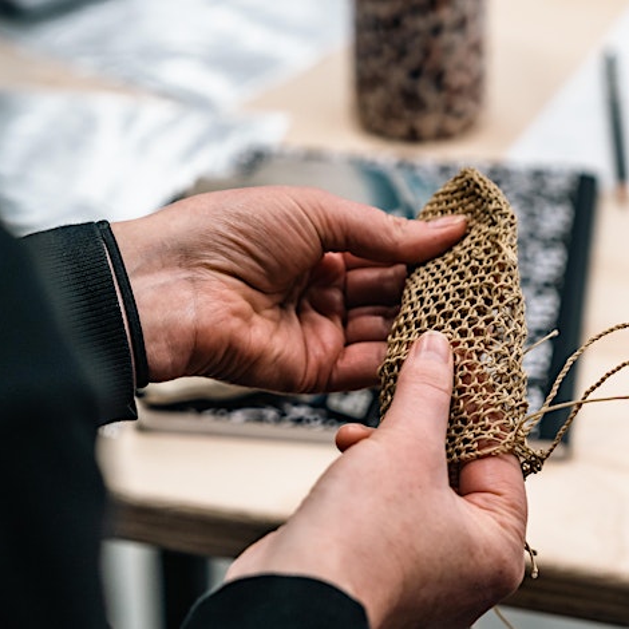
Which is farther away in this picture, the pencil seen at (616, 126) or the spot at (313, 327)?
The pencil seen at (616, 126).
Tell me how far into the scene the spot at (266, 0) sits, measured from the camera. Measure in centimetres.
Approximately 169 centimetres.
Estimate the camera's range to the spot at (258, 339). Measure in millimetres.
Approximately 995 millimetres.
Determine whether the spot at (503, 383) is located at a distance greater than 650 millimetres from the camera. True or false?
True.
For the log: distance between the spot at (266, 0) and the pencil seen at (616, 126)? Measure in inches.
Approximately 19 inches.
